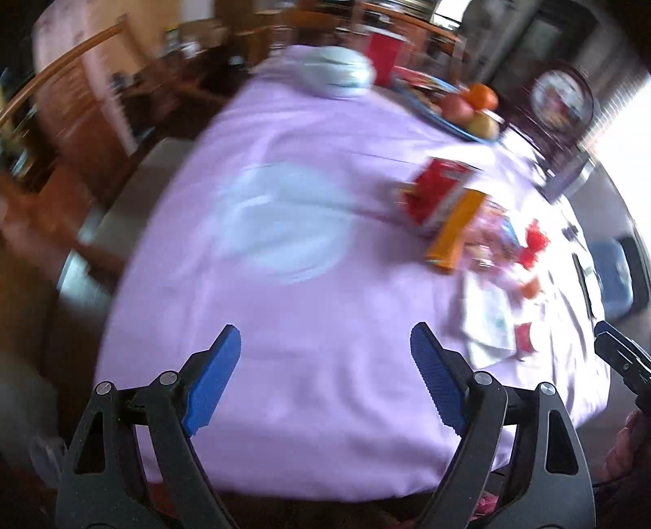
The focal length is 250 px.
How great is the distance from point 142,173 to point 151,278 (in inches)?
22.68

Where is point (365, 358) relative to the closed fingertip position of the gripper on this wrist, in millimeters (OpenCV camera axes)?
(36, 54, 82)

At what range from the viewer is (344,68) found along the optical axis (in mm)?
346

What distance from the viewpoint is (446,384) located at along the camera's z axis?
7.3cm

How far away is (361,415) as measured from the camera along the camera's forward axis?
18.6 cm

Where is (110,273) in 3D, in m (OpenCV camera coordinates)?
(-0.365, 0.022, 0.309)

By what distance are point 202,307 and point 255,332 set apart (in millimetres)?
53

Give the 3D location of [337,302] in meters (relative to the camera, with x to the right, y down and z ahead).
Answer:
(0.011, 0.039, 0.232)

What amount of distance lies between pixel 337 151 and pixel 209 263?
0.23m

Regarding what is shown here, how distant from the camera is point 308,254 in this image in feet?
0.81

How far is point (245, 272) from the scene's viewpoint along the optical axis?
22.5 centimetres

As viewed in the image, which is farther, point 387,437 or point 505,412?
point 387,437

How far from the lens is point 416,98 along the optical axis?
0.44m

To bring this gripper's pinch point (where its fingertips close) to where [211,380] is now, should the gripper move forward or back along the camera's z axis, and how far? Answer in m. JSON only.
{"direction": "back", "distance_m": 0.053}

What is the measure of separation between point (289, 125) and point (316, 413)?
0.37 meters

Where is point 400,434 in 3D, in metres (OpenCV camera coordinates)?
(0.067, 0.157, 0.179)

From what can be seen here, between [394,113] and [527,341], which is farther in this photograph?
[394,113]

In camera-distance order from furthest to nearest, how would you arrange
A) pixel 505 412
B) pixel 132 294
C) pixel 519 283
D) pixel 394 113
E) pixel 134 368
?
pixel 394 113
pixel 519 283
pixel 132 294
pixel 134 368
pixel 505 412

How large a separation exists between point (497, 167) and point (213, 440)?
2.123 feet

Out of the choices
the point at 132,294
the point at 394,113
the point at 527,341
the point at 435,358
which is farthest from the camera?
the point at 394,113

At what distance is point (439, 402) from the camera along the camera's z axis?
0.07 metres

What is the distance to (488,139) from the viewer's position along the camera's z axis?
446mm

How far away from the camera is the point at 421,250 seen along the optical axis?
0.28 m

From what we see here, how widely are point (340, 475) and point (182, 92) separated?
85.1 centimetres

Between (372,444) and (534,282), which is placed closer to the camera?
(372,444)

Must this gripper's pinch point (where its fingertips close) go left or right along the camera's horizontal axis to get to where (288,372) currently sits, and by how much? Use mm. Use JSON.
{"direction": "left", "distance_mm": 31}

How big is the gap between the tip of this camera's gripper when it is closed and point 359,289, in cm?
11.7
